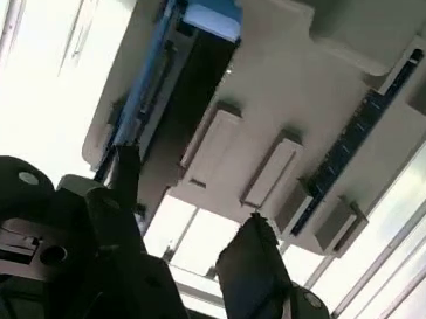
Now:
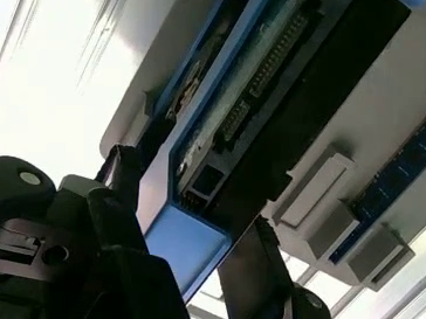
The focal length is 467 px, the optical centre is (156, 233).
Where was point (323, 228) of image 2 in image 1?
[285, 205]
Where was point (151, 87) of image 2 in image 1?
[117, 97]
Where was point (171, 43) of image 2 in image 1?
[129, 59]
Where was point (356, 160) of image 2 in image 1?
[305, 143]
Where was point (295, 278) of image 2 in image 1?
hidden
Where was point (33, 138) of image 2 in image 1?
[25, 150]
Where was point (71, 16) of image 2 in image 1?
[44, 46]
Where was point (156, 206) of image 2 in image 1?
hidden
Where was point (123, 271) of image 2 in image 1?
on the gripper
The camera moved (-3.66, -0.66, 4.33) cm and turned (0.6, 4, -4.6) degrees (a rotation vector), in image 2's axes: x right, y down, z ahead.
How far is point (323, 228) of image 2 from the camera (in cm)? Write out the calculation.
Match in image 1: (285, 205)
Lens distortion: small
Without the rotation = (285, 205) rotated by (-0.6, -4, 4.6) degrees = (252, 219)
Parallax in x = 252 - 323 = -71 px
Pixels from centre = 252 - 156 = 96 px
Depth = (focal length * move right - pixels from centre * move ahead) / parallax = (467 * (-3.66) - 96 * 4.33) / (-71) = (-1709.22 - 415.68) / (-71) = -2124.9 / (-71) = 29.9 cm
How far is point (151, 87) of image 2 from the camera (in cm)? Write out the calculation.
Match in image 1: (117, 97)
Lens distortion: small
Without the rotation = (117, 97) rotated by (-0.6, -4, 4.6) degrees = (95, 97)
Parallax in x = 95 - 151 = -56 px
Pixels from centre = 95 - 156 = -61 px
Depth = (focal length * move right - pixels from centre * move ahead) / parallax = (467 * (-3.66) - (-61) * 4.33) / (-56) = (-1709.22 - (-264.13)) / (-56) = -1445.09 / (-56) = 25.8 cm
